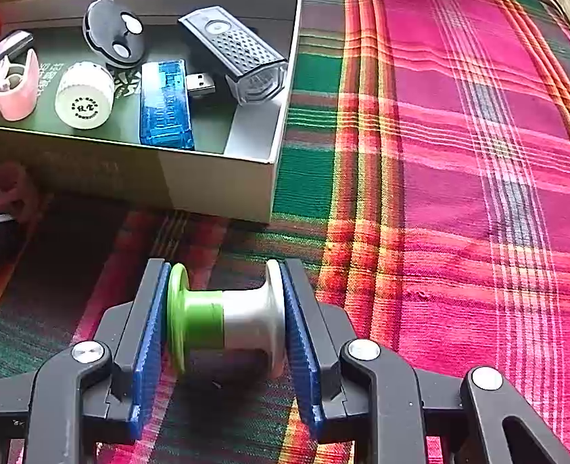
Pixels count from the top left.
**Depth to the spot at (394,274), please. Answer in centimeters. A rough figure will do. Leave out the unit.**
15

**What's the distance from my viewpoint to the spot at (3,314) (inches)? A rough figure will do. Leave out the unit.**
5

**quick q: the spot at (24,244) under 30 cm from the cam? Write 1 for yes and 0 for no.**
1

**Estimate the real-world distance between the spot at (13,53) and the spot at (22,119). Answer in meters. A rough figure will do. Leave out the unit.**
0.07

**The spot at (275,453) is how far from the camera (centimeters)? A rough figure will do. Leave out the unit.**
11

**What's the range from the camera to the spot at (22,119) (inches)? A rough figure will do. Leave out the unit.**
7

